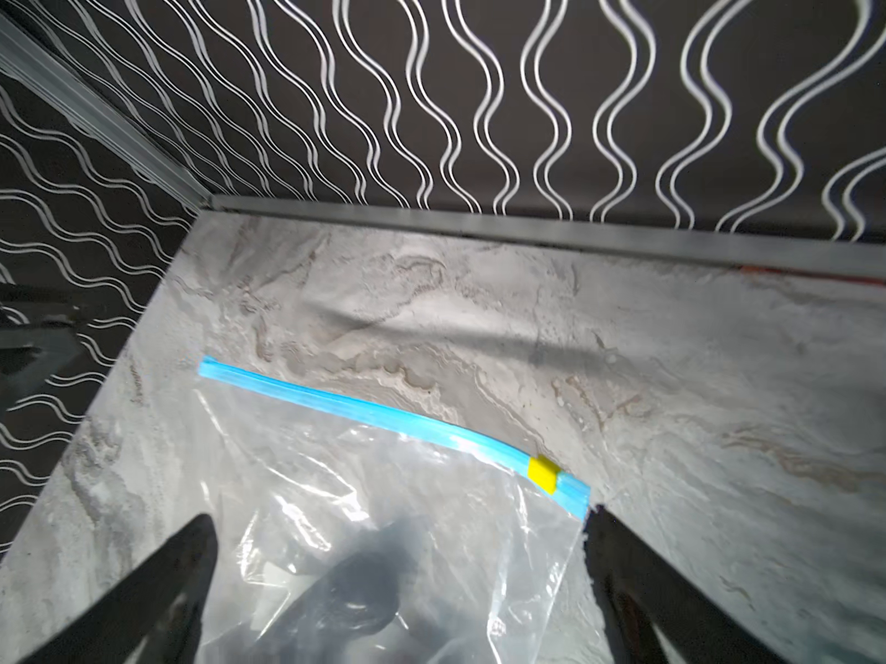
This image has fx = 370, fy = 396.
Under 30 cm from my fingertips to the thin light-blue zipper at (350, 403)? True or false?
Answer: True.
